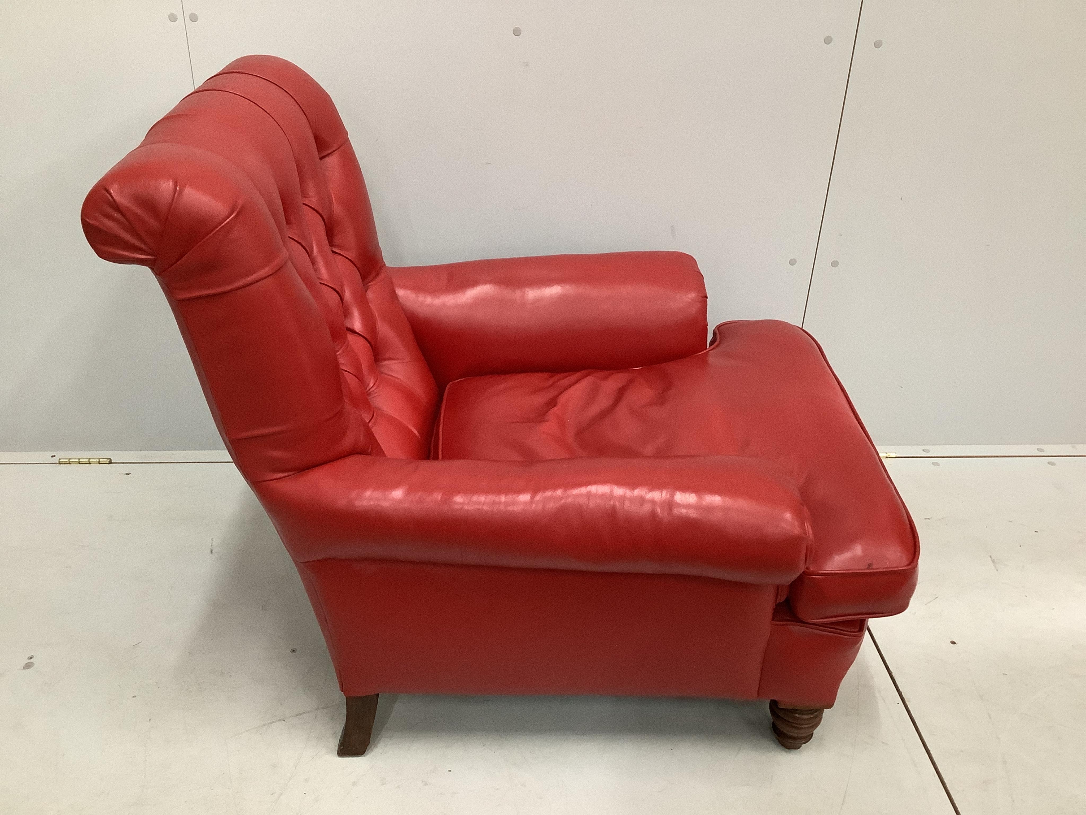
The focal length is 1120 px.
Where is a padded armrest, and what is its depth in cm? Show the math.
Position in the image: (550, 516)
Edges: (267, 507), (806, 521)
Size in the image = √((806 − 267)² + (521 − 507)²) = 539 px
True size ≈ 58.5 cm
Depth = focal length × true size ÷ size in the image = 1120 × 58.5 ÷ 539 = 121.6 cm
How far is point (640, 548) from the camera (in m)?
1.206
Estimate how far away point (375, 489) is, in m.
1.221
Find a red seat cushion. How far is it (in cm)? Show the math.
Position in the image: (720, 419)
Edges: (453, 382), (902, 506)
Size in the image = √((902 − 453)² + (506 − 382)²) = 466 px
True size ≈ 62.8 cm
Depth = focal length × true size ÷ size in the image = 1120 × 62.8 ÷ 466 = 150.9 cm
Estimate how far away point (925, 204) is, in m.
1.827
